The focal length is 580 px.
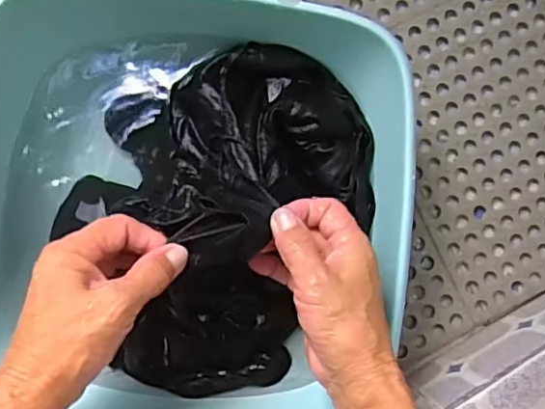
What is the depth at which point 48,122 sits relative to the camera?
0.481 meters

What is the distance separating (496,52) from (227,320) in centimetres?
36.4

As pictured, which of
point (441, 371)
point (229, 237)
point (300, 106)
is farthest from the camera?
point (441, 371)

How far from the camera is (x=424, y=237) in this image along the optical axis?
0.544 metres

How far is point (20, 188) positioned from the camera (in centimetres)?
47.6

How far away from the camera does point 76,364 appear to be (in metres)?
0.321

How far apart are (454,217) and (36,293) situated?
37.5 cm

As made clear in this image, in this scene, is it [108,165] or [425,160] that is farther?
[425,160]

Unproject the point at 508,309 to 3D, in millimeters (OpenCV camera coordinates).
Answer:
(227, 100, 549)

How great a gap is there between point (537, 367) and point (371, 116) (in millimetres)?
235

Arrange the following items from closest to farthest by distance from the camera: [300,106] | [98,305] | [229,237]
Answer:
[98,305] < [229,237] < [300,106]

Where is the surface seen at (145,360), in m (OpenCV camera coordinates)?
(-0.097, 0.119, 0.451)

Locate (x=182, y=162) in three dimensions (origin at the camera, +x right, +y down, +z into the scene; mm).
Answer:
(-70, -33, 460)

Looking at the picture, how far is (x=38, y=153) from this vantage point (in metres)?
0.481

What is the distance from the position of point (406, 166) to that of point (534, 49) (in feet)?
0.806

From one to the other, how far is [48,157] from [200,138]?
0.414 ft

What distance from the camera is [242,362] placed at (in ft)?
1.508

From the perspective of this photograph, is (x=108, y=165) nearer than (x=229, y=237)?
No

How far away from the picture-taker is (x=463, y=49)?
1.844 ft

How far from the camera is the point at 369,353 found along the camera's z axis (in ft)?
1.122

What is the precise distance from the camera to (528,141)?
56.0 cm

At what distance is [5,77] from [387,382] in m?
0.338

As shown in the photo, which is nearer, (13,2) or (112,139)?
(13,2)
